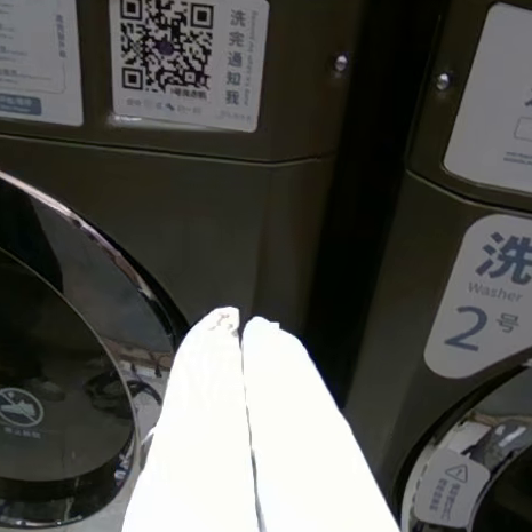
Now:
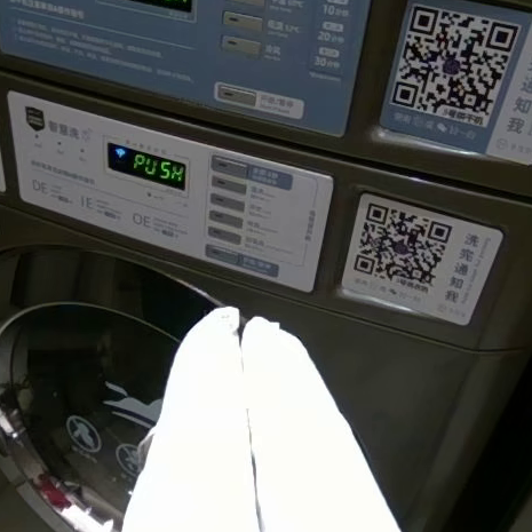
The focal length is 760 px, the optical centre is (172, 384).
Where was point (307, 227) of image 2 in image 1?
[58, 38]
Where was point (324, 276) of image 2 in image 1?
[91, 101]
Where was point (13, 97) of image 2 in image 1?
out of view
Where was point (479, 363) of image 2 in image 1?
[279, 178]
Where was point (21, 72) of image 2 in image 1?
out of view
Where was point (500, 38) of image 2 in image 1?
out of view
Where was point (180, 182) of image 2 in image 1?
out of view
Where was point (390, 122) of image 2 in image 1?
out of view
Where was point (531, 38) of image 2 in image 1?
out of view
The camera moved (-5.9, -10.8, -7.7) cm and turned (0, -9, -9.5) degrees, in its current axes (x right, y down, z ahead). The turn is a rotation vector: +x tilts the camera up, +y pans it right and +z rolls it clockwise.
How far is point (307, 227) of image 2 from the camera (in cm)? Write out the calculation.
Same point in image 1: (58, 38)
Lens distortion: small
Without the rotation = (58, 38) rotated by (0, 9, 9.5) degrees = (236, 36)
Parallax in y = 36 - 227 = -191 px
Pixels from centre = 36 - 384 = -348 px
Depth = (focal length * move down - pixels from centre * move ahead) / parallax = (760 * (-10.8) - (-348) * (-7.7)) / (-191) = (-8208 - 2679.6) / (-191) = -10887.6 / (-191) = 57.0 cm
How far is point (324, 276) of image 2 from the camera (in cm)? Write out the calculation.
Same point in image 1: (91, 101)
Lens distortion: small
Without the rotation = (91, 101) rotated by (0, 9, 9.5) degrees = (258, 101)
Parallax in y = 101 - 276 = -175 px
Pixels from centre = 101 - 384 = -283 px
Depth = (focal length * move down - pixels from centre * move ahead) / parallax = (760 * (-10.8) - (-283) * (-7.7)) / (-175) = (-8208 - 2179.1) / (-175) = -10387.1 / (-175) = 59.4 cm
